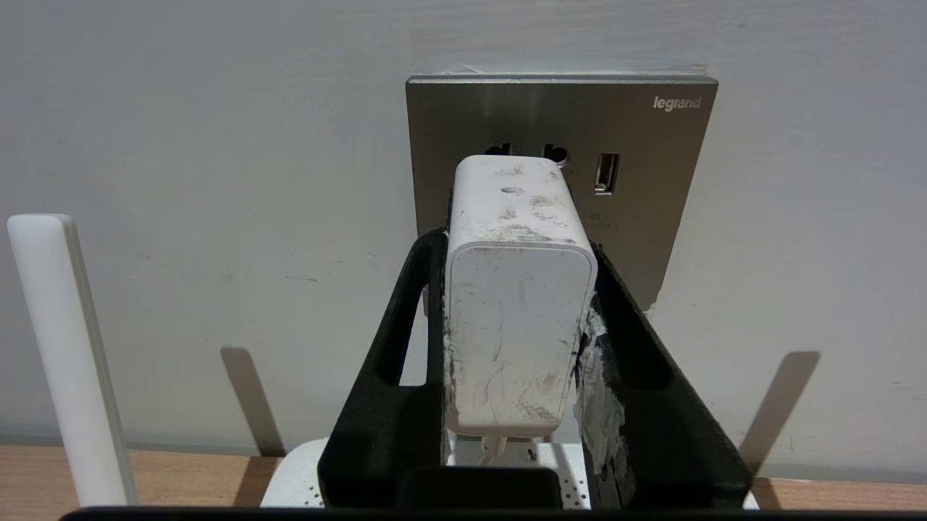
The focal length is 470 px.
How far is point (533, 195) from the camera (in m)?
0.109
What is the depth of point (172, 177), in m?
0.158
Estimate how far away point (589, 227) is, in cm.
14.8
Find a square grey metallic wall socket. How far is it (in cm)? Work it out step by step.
Location: (616, 125)
Endpoints: (408, 117), (686, 195)
Span in pixels = √((686 - 408)² + (195 - 117)²) = 289 px
True span ≈ 8.5 cm
Distance = focal length × true span / span in pixels = 470 × 8.5 / 289 = 13.8 cm
